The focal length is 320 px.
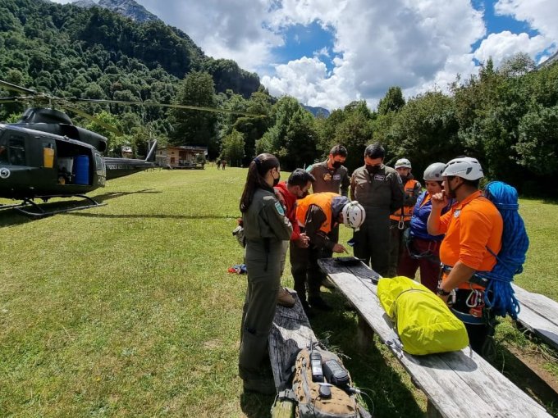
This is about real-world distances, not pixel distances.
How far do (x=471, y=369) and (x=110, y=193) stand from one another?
16.7 meters

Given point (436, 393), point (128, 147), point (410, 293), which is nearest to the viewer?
point (436, 393)

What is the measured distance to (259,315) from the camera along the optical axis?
3.21m

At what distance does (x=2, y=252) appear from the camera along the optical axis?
257 inches

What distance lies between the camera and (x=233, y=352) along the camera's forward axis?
13.3 feet

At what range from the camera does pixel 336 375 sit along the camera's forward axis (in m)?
2.58

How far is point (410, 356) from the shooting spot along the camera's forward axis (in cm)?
259

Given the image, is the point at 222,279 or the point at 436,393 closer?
the point at 436,393

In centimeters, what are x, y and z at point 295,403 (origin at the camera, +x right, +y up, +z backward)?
(13, -159, -265)

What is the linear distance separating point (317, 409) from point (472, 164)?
8.31 feet

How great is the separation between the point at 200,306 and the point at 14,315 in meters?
2.60

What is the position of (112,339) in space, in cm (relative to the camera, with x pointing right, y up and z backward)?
(-217, -170, -411)

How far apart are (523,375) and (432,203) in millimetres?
2376

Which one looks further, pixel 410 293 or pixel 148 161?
pixel 148 161

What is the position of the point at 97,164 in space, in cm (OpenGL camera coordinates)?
(-667, 164, -1153)

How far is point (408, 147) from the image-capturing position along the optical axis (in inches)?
1220

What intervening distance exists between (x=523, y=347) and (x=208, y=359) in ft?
14.0

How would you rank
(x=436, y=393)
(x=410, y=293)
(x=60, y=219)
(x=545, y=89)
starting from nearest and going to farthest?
(x=436, y=393)
(x=410, y=293)
(x=60, y=219)
(x=545, y=89)

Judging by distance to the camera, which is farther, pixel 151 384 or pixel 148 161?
pixel 148 161

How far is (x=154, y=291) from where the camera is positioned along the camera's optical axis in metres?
5.43

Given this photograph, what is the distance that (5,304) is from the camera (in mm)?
4675

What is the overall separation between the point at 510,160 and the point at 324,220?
83.3ft

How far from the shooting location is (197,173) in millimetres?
31786
